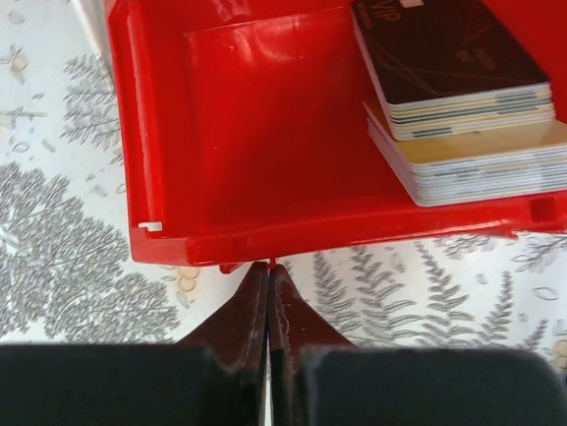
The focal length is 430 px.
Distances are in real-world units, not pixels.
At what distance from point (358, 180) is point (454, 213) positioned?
0.071m

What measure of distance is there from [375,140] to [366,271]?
6.3 cm

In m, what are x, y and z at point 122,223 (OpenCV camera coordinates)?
(-0.081, 0.005, 0.212)

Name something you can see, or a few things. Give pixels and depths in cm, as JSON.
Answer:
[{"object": "credit cards", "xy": [480, 108], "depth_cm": 14.1}, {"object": "dark blackish card", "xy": [445, 43], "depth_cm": 16.3}, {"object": "pale tan card", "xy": [490, 142], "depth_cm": 13.3}]

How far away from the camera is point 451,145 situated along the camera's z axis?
0.136 meters

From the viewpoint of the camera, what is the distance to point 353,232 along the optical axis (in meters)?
0.133

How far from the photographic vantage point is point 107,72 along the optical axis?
8.40 inches

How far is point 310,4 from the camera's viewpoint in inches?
7.81

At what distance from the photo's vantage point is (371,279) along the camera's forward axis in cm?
20.4

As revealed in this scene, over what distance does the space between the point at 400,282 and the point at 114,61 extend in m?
0.157

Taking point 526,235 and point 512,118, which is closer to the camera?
point 512,118

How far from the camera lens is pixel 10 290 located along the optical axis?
21.6cm

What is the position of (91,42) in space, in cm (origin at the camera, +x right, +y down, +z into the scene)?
(-9.8, -8.7, 21.4)

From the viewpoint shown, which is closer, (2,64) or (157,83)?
(157,83)

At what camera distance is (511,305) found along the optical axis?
200mm

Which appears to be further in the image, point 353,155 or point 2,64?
point 2,64

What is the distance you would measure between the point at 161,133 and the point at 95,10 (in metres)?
0.099

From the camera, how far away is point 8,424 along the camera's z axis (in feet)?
0.096
